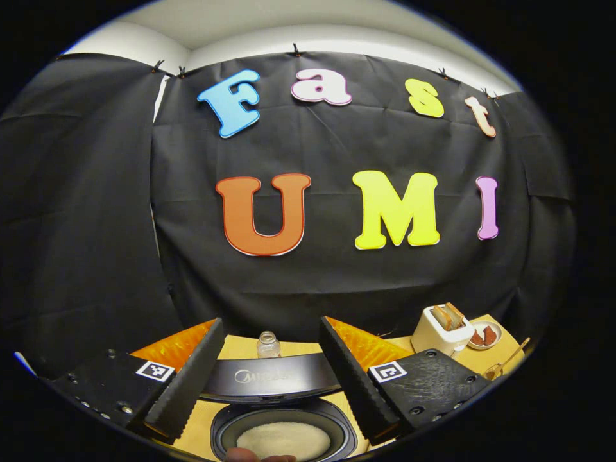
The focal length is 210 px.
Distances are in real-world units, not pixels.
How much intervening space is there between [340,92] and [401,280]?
2.719 feet

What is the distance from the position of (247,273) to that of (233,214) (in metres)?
0.238

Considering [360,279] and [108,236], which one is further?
[360,279]

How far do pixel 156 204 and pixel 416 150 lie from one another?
99.8 centimetres

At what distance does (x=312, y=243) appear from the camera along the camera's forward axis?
679mm

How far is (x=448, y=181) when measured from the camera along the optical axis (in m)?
0.649

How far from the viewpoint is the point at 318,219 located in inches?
26.62

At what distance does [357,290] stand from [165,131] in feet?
3.314

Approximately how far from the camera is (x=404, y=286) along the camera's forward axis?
687 mm

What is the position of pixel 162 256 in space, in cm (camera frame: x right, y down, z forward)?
(-53.6, 11.0, 61.3)

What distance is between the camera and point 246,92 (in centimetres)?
60.5

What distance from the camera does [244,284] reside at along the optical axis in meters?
0.671

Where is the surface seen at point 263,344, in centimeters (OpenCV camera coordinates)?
(-9.5, 30.6, 40.5)

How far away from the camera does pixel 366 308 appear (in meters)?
0.690

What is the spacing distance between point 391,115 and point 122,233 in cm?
106.4

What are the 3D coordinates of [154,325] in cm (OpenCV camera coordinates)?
(-54.0, 39.3, 50.9)

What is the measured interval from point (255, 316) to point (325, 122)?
2.741 ft

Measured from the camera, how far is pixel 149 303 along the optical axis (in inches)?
20.18

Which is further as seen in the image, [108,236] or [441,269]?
[441,269]

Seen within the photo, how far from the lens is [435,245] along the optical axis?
2.236ft
